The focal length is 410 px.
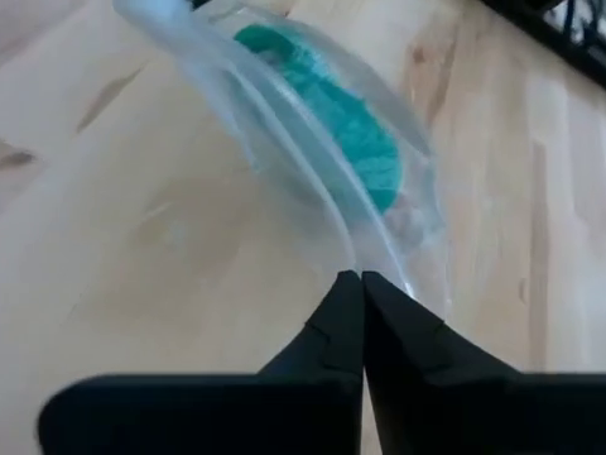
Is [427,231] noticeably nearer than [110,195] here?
No

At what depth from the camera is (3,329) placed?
148mm

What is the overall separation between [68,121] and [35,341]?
99mm

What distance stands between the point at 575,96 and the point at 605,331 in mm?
256

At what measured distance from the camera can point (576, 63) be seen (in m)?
0.429

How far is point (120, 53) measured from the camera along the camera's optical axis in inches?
8.60

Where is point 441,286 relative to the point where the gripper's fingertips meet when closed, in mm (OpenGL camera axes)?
(64, -16, -123)

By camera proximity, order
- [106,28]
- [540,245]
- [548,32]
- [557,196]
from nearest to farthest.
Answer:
[106,28], [540,245], [557,196], [548,32]

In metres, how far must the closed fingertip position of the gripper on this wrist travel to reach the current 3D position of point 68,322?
0.115

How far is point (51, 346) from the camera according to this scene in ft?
0.497

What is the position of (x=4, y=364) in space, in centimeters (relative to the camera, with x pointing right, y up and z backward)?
(-10.2, -4.7, -14.4)

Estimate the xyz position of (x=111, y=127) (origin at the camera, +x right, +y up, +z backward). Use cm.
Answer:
(-9.1, 4.8, -19.8)

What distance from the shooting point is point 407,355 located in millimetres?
67

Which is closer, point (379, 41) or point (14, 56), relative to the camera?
point (14, 56)

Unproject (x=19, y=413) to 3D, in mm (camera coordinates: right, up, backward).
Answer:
(-94, -62, -140)

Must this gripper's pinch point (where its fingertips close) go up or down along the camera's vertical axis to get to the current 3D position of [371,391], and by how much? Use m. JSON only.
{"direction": "down", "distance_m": 0.019}

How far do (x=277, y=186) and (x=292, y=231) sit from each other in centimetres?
2.6

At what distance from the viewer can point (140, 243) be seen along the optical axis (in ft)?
0.590

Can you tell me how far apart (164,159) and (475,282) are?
0.188 metres

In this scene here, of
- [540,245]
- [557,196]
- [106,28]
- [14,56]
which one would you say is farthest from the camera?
[557,196]

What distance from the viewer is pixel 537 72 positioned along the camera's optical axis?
0.395 meters

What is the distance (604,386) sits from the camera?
34mm

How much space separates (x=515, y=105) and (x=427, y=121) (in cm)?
11.7

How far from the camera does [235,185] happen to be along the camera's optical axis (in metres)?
0.211

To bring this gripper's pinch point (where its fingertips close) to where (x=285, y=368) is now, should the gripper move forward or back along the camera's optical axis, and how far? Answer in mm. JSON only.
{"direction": "back", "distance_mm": 49}

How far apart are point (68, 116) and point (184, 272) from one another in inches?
3.57

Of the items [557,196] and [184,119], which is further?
[557,196]
